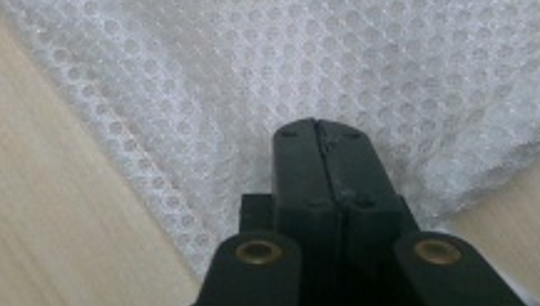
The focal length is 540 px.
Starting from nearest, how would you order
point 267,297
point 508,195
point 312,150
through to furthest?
1. point 267,297
2. point 312,150
3. point 508,195

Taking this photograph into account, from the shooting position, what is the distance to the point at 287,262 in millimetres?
62

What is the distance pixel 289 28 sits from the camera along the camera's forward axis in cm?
10.1

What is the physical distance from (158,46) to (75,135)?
0.035 m

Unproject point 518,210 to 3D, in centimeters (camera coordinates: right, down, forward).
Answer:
(4.9, 1.1, 10.6)

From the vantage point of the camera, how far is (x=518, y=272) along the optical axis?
10.6 cm

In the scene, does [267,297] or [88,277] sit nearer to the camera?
[267,297]

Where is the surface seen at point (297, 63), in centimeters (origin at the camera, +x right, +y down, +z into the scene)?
(0.5, -1.7, 10.1)

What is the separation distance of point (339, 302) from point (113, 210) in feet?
0.215

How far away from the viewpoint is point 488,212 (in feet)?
0.345

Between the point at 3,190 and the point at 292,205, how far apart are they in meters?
0.084

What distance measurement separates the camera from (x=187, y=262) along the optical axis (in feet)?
0.362

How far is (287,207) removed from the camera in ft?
0.232

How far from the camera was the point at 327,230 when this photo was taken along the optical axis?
0.070 meters

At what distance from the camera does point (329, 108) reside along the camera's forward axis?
0.100m

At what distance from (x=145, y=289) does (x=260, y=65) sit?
55 millimetres

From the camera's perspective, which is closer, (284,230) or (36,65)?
(284,230)

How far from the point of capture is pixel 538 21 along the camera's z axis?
9.5cm

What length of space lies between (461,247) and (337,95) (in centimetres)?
4.2

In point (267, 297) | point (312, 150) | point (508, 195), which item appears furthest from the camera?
point (508, 195)

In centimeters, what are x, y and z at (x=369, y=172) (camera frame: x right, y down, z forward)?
(1.4, 0.3, 7.9)
